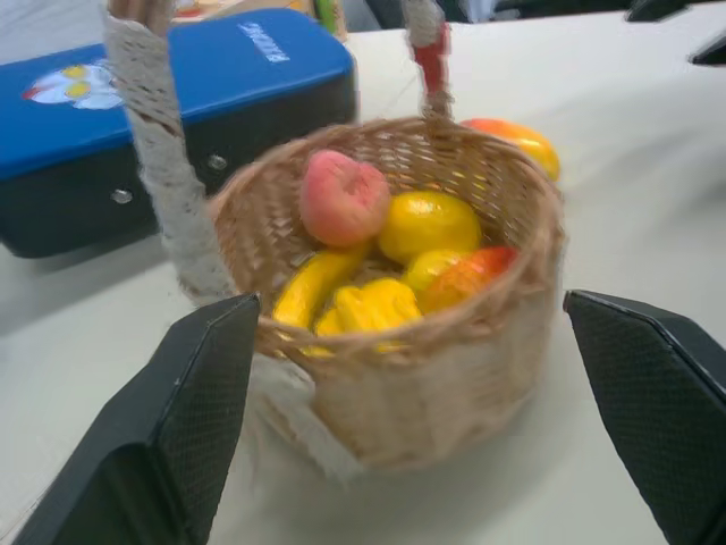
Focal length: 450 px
How far away does the spot at pixel <623, 407> sit from the point where this was shot in inches? Leave out the unit.
3.2

What distance separates the spot at pixel <703, 445> from the camera in inches? Leave out the unit.
2.4

Assess if the spot at pixel <596, 187> is at a larger distance from the camera than the spot at pixel <136, 38>.
Yes

How far from the camera would you say the spot at pixel <410, 337> is in inches? Leave out the unit.
6.5

